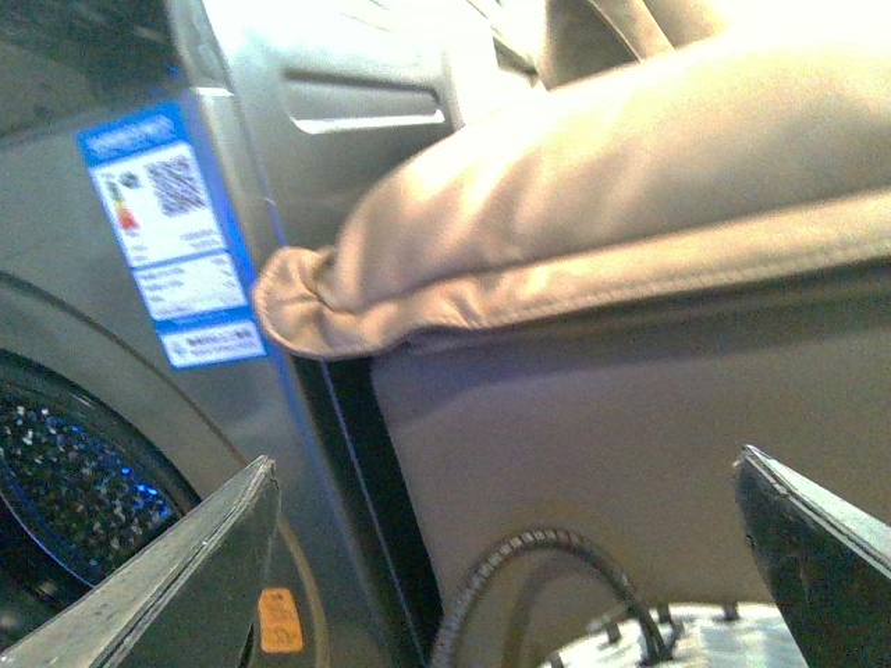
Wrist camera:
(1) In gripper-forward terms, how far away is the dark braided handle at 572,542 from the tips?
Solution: approximately 12.0cm
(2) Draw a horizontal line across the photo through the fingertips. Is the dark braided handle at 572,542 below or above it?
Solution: below
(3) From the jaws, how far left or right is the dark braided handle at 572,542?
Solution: 5.7cm to the right
